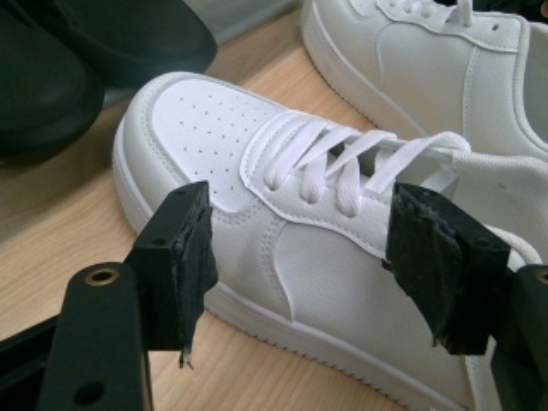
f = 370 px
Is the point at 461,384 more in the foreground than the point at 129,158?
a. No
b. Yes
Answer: b
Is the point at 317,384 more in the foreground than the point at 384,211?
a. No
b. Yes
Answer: a
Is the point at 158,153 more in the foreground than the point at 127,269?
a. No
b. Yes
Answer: a
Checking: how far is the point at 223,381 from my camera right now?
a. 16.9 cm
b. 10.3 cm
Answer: a
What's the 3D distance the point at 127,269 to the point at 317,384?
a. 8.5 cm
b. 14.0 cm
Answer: b
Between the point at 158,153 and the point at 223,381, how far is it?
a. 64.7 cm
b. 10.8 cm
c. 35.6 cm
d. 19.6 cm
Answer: b
